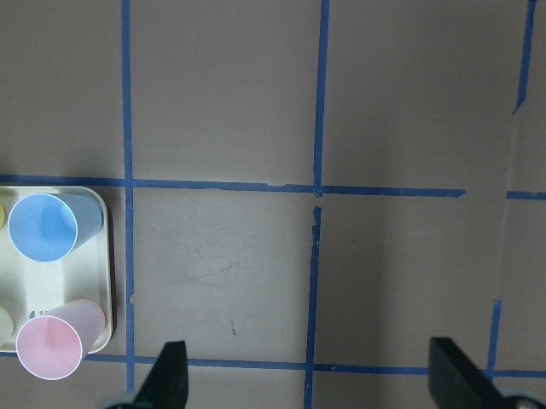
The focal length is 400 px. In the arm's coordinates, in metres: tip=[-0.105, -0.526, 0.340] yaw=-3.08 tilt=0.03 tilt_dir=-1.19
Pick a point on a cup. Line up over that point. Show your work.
Cup: at (54, 341)
Going straight down, the gripper lands at: (290, 228)
Error right in the image ≈ -0.285 m
Error up in the image ≈ -0.125 m
Image right, in the arm's axes = (cos(yaw), sin(yaw)) = (cos(-3.08), sin(-3.08)) = (-0.998, -0.062)
Image up, in the arm's axes = (-sin(yaw), cos(yaw)) = (0.062, -0.998)
Move = error right × image right + error up × image up = -0.285 × (-0.998, -0.062) + (-0.125) × (0.062, -0.998) = (0.277, 0.142) m
New position = tip + move = (-0.105, -0.526) + (0.277, 0.142) = (0.172, -0.384) m
Length of the move = √(0.277² + 0.142²) = 0.311 m
Lined up before moving (within 0.02 m)? 0.311 ≥ 0.02, so no
